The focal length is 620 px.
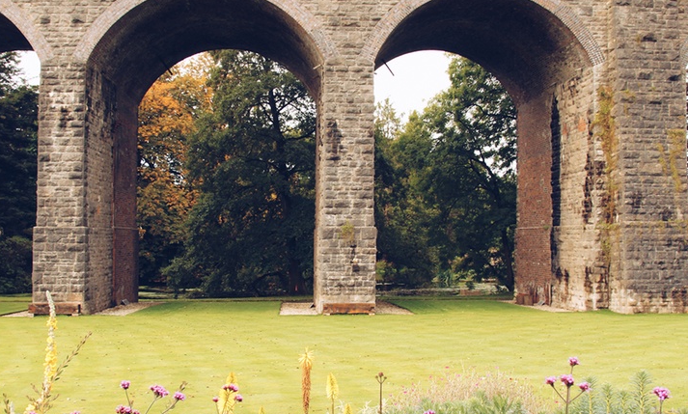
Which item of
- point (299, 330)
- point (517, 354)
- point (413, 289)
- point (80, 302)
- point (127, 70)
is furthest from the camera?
point (413, 289)

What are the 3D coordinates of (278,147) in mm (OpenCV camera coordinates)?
(-2212, -2010, 20680)

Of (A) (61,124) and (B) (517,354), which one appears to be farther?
(A) (61,124)

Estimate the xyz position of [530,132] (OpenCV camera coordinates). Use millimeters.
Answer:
(4769, -1903, 16080)

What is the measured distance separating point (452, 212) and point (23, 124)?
1675 centimetres

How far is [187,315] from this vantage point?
1286 cm

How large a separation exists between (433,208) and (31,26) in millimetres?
16275

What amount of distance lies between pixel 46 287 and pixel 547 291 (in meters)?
11.1

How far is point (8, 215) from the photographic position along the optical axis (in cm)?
2267

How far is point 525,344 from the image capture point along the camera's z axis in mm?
8714

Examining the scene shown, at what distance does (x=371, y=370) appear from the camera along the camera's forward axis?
261 inches

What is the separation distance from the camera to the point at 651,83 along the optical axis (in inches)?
514

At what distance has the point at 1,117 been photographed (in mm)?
22727

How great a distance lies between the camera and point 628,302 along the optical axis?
12.5 m

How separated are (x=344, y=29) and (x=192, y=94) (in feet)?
40.4

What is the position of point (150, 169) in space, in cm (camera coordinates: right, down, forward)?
(-721, -140, 2263)

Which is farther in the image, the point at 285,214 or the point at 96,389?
the point at 285,214

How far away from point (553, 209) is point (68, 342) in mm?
10789

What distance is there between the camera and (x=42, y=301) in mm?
12244

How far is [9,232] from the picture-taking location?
75.3ft

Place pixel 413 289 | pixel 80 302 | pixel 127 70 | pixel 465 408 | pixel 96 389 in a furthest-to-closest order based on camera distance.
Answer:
pixel 413 289, pixel 127 70, pixel 80 302, pixel 96 389, pixel 465 408

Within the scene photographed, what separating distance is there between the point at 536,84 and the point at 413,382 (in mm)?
11489

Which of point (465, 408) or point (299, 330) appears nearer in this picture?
point (465, 408)
